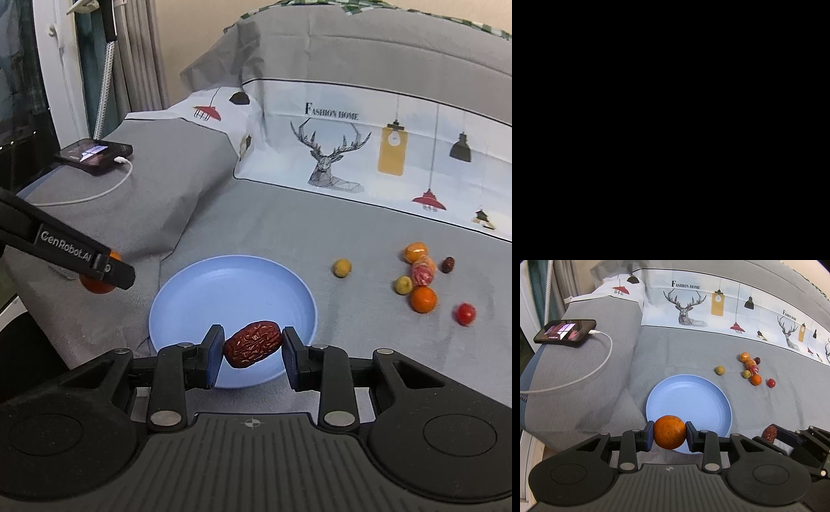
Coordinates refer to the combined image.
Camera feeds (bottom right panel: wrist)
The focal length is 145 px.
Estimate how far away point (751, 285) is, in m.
0.469
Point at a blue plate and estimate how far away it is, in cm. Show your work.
Pixel: (688, 395)
Opposite edges: (650, 393), (731, 411)
Span in pixels = sqrt((731 - 650)^2 + (411 - 393)^2) = 83 px
Physical span: about 19.6 cm
Distance from the camera = focal length * physical span / span in pixels = 145 * 19.6 / 83 = 34.2 cm
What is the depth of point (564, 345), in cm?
21.0
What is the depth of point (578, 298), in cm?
31.3
